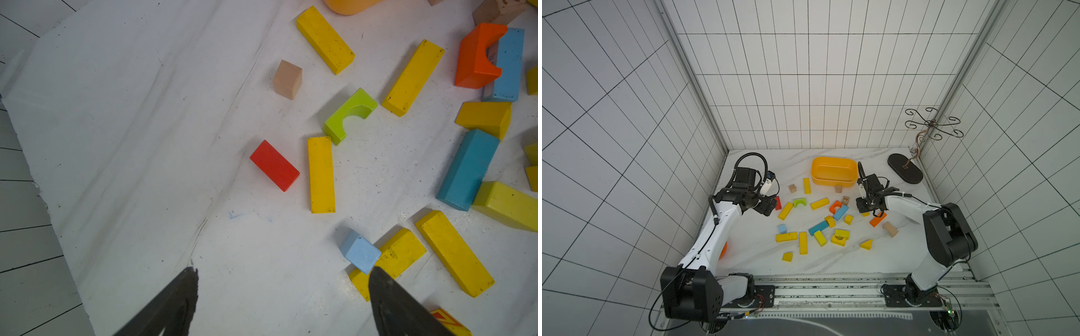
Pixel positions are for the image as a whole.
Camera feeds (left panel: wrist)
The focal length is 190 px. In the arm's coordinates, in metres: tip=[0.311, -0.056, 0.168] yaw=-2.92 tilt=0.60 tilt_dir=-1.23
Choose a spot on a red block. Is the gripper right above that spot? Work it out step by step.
Red block: at (274, 165)
Where the gripper would land: (288, 224)
Error right in the image ≈ -0.014 m
Error up in the image ≈ 0.070 m
Image right, in the arm's axes = (cos(yaw), sin(yaw)) = (cos(-2.92), sin(-2.92)) = (-0.976, -0.220)
Image up, in the arm's axes = (-sin(yaw), cos(yaw)) = (0.220, -0.976)
Move = error right × image right + error up × image up = -0.014 × (-0.976, -0.220) + 0.070 × (0.220, -0.976) = (0.029, -0.065) m
New position = tip + move = (0.311, -0.056) + (0.029, -0.065) = (0.340, -0.121) m
Distance to move = √(0.029² + (-0.065)²) = 0.071 m
Lined up (within 0.02 m)? 0.071 ≥ 0.02, so no
